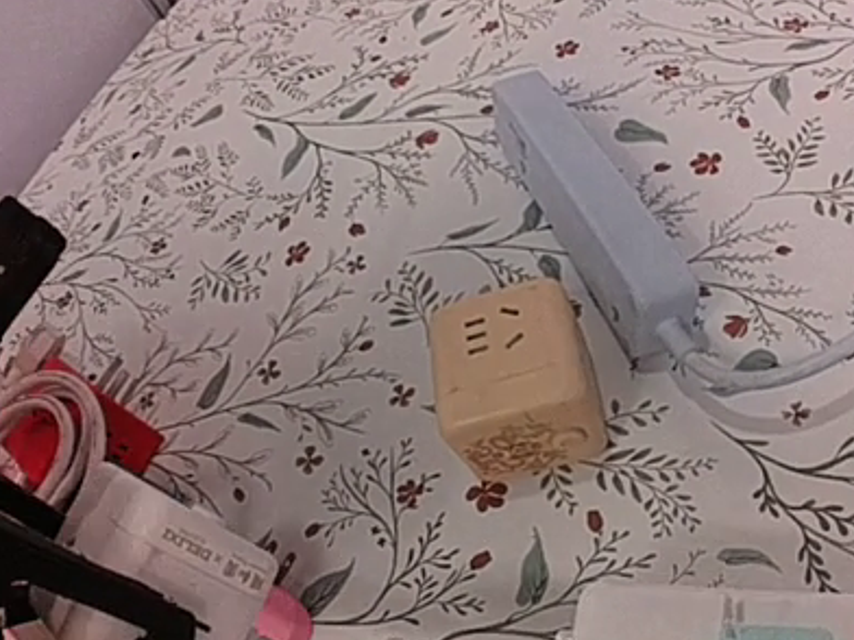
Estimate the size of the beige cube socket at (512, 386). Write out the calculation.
Actual size: about 7.3 cm
Endpoints: (487, 295), (537, 471)
Size in pixels = sqrt((537 - 487)^2 + (471 - 295)^2) = 183 px
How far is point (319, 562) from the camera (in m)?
0.311
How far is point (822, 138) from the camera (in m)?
0.361
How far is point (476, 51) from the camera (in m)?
0.482
